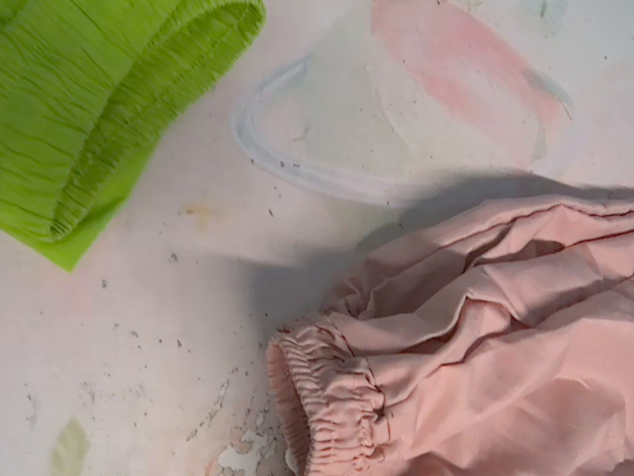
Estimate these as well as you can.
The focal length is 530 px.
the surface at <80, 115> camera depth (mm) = 246
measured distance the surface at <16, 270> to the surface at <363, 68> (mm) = 234
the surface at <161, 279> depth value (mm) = 284
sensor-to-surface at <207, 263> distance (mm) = 295
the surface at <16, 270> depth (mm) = 260
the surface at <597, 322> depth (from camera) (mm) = 314
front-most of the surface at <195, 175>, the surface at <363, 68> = surface at <195, 175>
